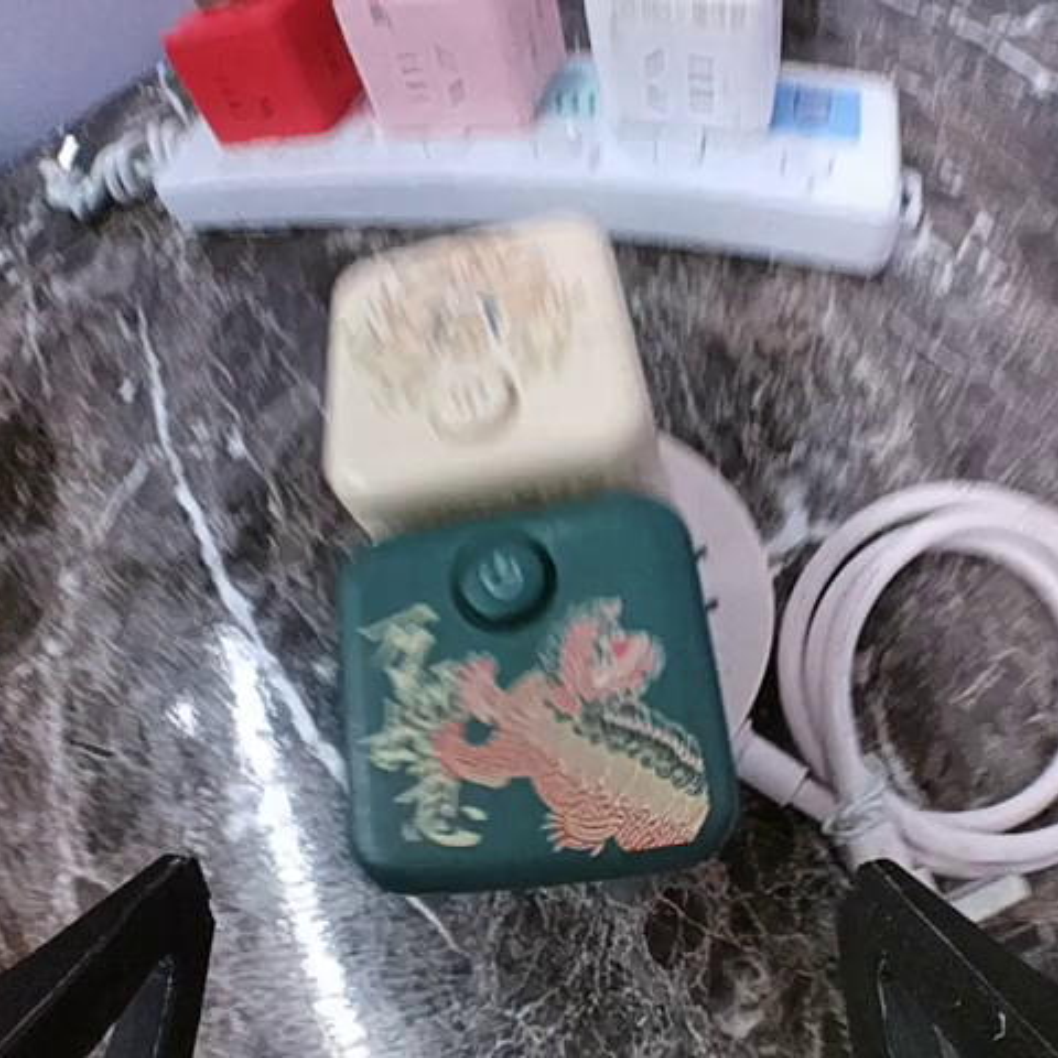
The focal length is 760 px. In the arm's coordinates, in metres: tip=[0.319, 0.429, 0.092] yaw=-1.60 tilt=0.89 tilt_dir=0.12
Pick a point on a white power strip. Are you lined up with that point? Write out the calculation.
White power strip: at (818, 192)
Where the gripper would land if it went straight down: (532, 913)
Gap right in the image ~ 0.082 m
Gap up in the image ~ 0.186 m
Image right, in the arm's axes = (cos(yaw), sin(yaw)) = (cos(-1.60), sin(-1.60)) = (-0.029, -1.000)
Image up, in the arm's axes = (-sin(yaw), cos(yaw)) = (1.000, -0.029)
Move = gap right * image right + gap up * image up = 0.082 * (-0.029, -1.000) + 0.186 * (1.000, -0.029) = (0.184, -0.087) m
New position = tip + move = (0.319, 0.429) + (0.184, -0.087) = (0.503, 0.342) m
Length of the move = sqrt(0.184**2 + (-0.087)**2) = 0.204 m
Lined up (within 0.02 m)? 0.204 >= 0.02, so no
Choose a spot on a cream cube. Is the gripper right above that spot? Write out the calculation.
Cream cube: at (486, 380)
Where the gripper would land if it went straight down: (532, 913)
Gap right in the image ~ -0.005 m
Gap up in the image ~ 0.082 m
Image right, in the arm's axes = (cos(yaw), sin(yaw)) = (cos(-1.60), sin(-1.60)) = (-0.029, -1.000)
Image up, in the arm's axes = (-sin(yaw), cos(yaw)) = (1.000, -0.029)
Move = gap right * image right + gap up * image up = -0.005 * (-0.029, -1.000) + 0.082 * (1.000, -0.029) = (0.082, 0.003) m
New position = tip + move = (0.319, 0.429) + (0.082, 0.003) = (0.401, 0.432) m
Length of the move = sqrt(0.082**2 + 0.003**2) = 0.082 m
Lined up (within 0.02 m)? 0.082 >= 0.02, so no
